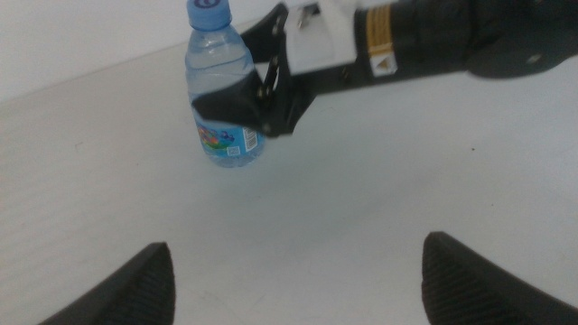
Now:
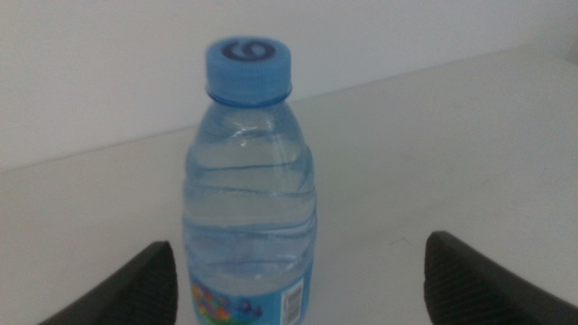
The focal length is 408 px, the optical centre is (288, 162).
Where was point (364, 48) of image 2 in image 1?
out of view
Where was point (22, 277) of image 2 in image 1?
[101, 139]
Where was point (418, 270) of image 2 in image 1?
[342, 122]
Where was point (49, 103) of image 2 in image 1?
[93, 27]
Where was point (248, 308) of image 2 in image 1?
[226, 136]
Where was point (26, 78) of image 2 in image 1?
[77, 11]
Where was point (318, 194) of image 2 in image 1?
hidden
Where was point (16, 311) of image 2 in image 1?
[103, 156]
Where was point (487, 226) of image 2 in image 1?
[397, 93]
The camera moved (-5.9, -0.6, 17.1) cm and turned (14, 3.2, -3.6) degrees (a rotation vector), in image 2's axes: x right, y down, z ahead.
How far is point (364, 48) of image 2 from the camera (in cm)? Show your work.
In image 1: out of view, so can't triangulate
Depth by eye ≈ 48.8 cm
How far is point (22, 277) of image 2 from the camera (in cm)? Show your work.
In image 1: (101, 139)
Lens distortion: small
Without the rotation = (101, 139) rotated by (-14, -3.2, 3.6) degrees = (69, 227)
Disparity in y = 227 − 277 = -50 px
Pixels from centre = 227 − 162 = 65 px
Depth = (focal length × move down − pixels from centre × move ahead) ÷ disparity = (408 × (-0.6) − 65 × 17.1) ÷ (-50) = (-244.8 − 1111.5) ÷ (-50) = -1356.3 ÷ (-50) = 27.1 cm
